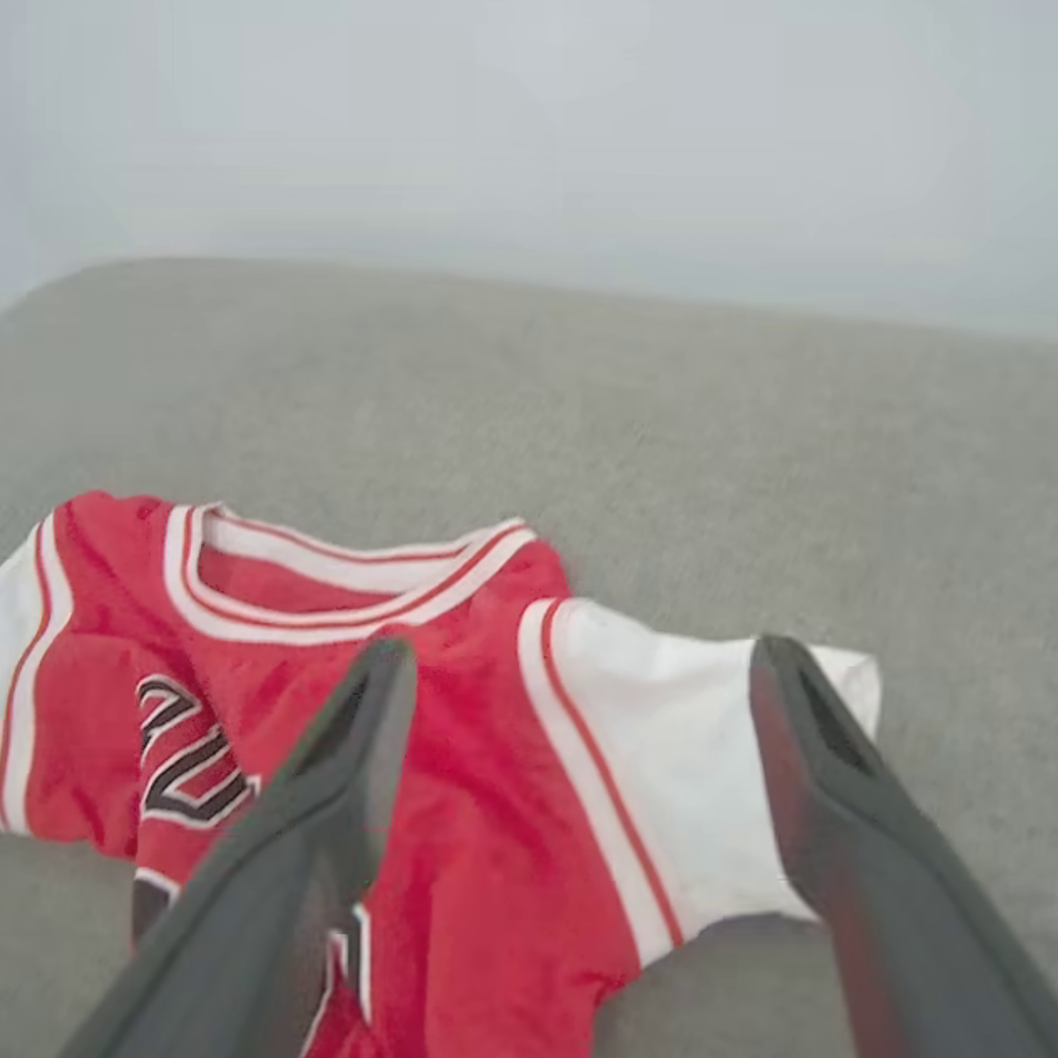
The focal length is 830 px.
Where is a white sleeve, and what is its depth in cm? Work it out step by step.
Location: (640, 692)
Opposite edges: (627, 616), (709, 922)
Apparent size = √((709 - 627)² + (922 - 616)²) = 317 px
Actual size ≈ 9.0 cm
Depth = focal length × actual size / apparent size = 830 × 9.0 / 317 = 23.6 cm
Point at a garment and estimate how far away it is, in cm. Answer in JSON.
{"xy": [89, 717], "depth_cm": 29.9}
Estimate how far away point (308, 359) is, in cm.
46.5
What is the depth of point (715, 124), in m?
0.500
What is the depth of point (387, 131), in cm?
59.0
